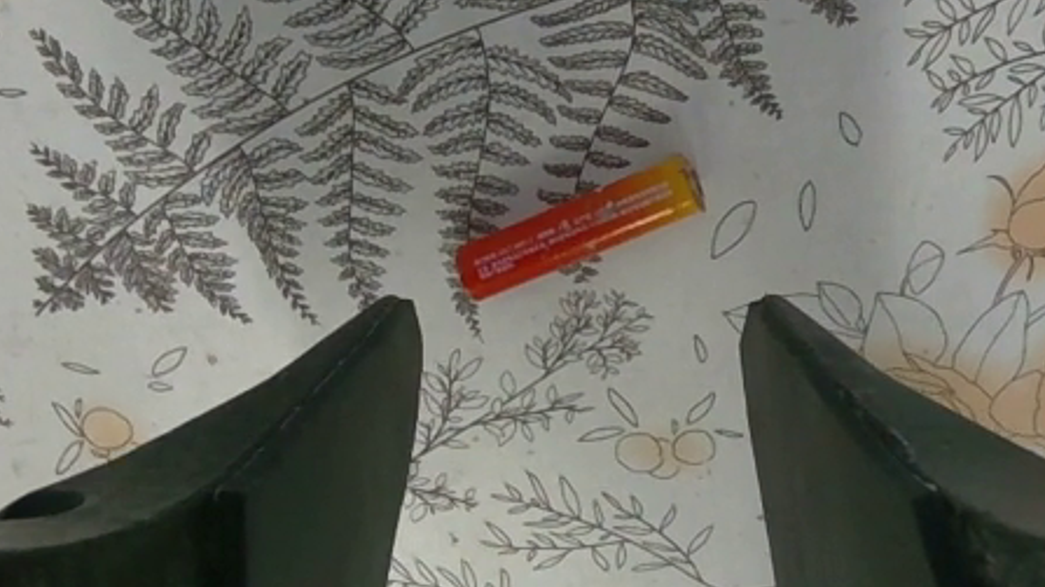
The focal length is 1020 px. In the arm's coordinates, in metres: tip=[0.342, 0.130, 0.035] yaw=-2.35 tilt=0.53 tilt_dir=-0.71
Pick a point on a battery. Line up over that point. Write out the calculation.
Battery: pixel (653, 197)
Where the gripper would land: (586, 260)
Offset right in the image ≈ 0.011 m
Offset up in the image ≈ 0.011 m
Image right, in the arm's axes = (cos(yaw), sin(yaw)) = (cos(-2.35), sin(-2.35)) = (-0.703, -0.711)
Image up, in the arm's axes = (-sin(yaw), cos(yaw)) = (0.711, -0.703)
Move = offset right × image right + offset up × image up = 0.011 × (-0.703, -0.711) + 0.011 × (0.711, -0.703) = (0.000, -0.016) m
Target = tip + move = (0.342, 0.130) + (0.000, -0.016) = (0.342, 0.114) m
Distance to move = √(0.000² + (-0.016)²) = 0.016 m
Lined up before the move (within 0.02 m)? 0.016 < 0.02, so yes
